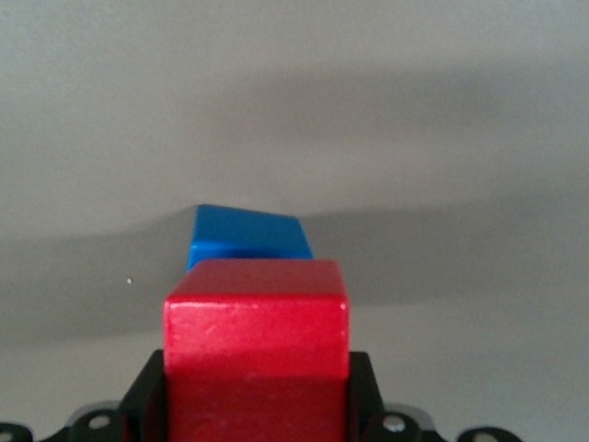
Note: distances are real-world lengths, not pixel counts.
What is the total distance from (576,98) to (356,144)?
112mm

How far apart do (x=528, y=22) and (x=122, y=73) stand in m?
0.186

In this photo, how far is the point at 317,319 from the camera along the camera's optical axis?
140 millimetres

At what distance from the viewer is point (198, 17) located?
21.2 cm

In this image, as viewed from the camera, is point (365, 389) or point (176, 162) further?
point (176, 162)

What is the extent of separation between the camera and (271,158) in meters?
0.237

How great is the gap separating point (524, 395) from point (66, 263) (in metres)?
0.266

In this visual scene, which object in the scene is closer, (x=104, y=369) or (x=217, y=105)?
(x=217, y=105)

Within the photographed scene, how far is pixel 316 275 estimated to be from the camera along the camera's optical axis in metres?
0.163

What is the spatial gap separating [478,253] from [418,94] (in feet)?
0.299

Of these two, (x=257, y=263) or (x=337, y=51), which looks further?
(x=337, y=51)

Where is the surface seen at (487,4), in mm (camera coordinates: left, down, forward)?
(-88, -98, 224)

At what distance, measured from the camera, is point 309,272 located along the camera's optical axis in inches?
6.58

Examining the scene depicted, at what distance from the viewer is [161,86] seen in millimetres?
220

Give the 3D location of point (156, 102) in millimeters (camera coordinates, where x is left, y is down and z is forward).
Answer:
(61, -53, 222)

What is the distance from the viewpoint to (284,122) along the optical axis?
9.12 inches

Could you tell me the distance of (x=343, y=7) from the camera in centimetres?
21.7
